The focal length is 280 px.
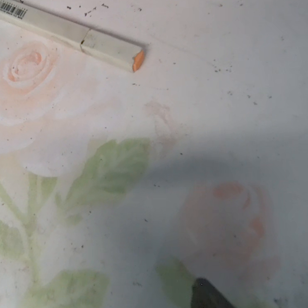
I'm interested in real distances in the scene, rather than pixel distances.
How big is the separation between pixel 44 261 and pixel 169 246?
68mm

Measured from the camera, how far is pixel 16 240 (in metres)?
0.15

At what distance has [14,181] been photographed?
16.0 centimetres

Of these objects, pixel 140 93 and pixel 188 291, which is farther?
pixel 140 93

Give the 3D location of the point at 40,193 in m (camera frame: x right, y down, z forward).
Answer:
(-0.067, 0.023, 0.157)

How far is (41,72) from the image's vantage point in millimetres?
176

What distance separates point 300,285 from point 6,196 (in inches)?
5.99

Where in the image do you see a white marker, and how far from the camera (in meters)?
[64,32], 0.173 meters

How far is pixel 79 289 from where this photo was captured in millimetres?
145

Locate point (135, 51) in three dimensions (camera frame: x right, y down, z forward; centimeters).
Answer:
(-1.1, -5.7, 16.6)

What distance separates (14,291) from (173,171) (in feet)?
0.35

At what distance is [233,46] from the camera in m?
0.17

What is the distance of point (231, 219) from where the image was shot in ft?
0.50

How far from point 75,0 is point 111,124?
9.4cm

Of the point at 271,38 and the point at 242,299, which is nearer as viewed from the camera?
the point at 242,299

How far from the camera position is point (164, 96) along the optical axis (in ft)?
0.55

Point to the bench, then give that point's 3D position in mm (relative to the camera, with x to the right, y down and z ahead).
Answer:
[278,89], at (61, -32, 166)

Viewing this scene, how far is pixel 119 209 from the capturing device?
0.15 meters

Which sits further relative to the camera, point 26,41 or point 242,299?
point 26,41
